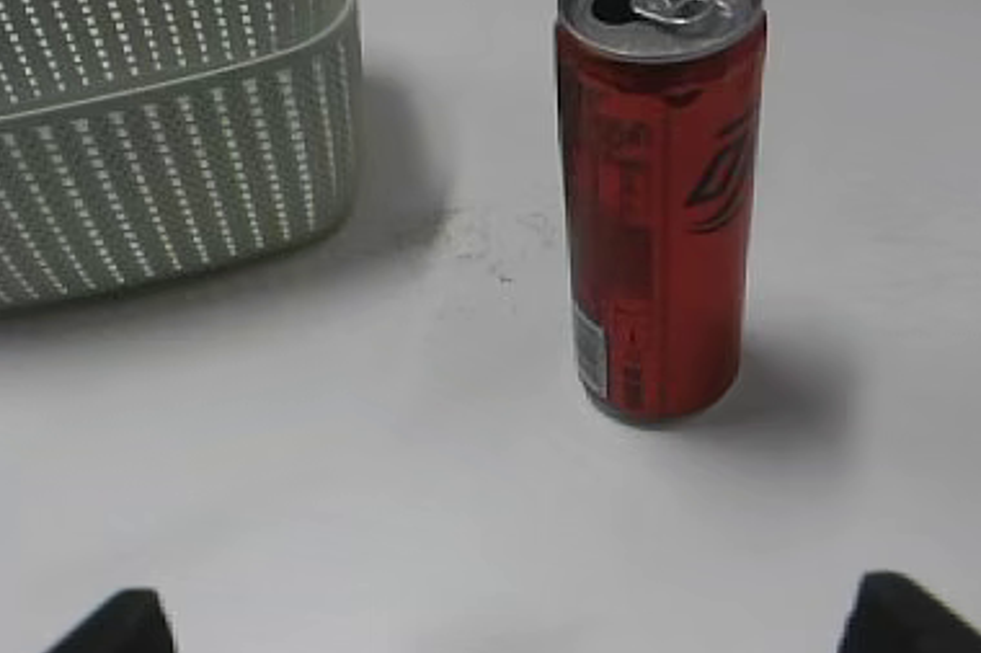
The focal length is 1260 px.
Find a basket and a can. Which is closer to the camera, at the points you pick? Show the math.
Basket: at (89, 27), depth ≈ 52.3 cm
Can: at (662, 24), depth ≈ 30.6 cm
Comparison: 30.6 < 52.3
Answer: can
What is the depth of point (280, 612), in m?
0.370
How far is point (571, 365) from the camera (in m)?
0.423
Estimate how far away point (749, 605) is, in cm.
35.7
